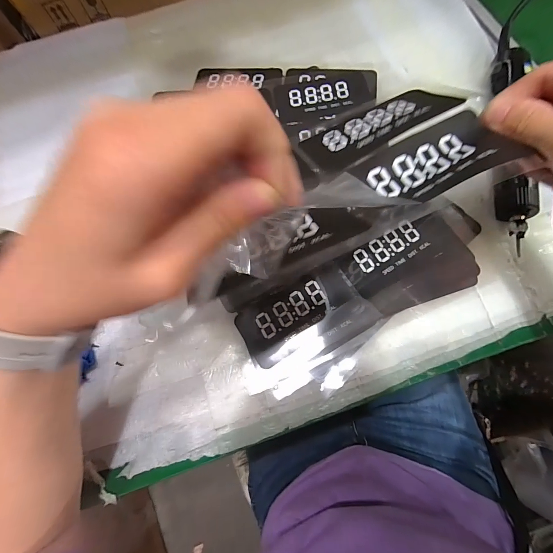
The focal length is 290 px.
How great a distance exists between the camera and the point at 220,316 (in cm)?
28.2

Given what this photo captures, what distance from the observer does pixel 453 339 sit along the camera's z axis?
0.273 m

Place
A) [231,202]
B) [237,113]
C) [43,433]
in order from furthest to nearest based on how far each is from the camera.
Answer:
[43,433]
[231,202]
[237,113]

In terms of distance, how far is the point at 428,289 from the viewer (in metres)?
0.282

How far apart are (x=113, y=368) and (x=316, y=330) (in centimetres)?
19.4

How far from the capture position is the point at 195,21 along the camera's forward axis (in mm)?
404

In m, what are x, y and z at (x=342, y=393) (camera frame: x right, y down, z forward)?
(0.059, 0.104, 0.262)

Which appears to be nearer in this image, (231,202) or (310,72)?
(231,202)

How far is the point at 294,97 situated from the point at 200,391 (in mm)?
343

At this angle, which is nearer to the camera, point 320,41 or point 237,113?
point 237,113

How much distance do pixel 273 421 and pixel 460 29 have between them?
0.504 meters

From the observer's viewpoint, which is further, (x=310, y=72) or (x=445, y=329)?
(x=310, y=72)

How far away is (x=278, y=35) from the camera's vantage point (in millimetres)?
385

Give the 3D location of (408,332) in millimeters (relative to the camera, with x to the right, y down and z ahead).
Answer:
(122, 52, 271)

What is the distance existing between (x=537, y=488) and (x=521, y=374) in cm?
30.3

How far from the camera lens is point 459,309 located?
27.6cm

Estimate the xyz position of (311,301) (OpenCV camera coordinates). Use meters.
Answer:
(0.034, 0.024, 0.283)

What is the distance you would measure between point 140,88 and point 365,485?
0.552m

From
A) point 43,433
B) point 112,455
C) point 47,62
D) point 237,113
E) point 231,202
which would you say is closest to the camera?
point 237,113

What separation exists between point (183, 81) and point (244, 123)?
0.367 meters

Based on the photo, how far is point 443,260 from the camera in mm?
288

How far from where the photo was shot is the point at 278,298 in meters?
0.285

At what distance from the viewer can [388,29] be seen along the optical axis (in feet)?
1.216
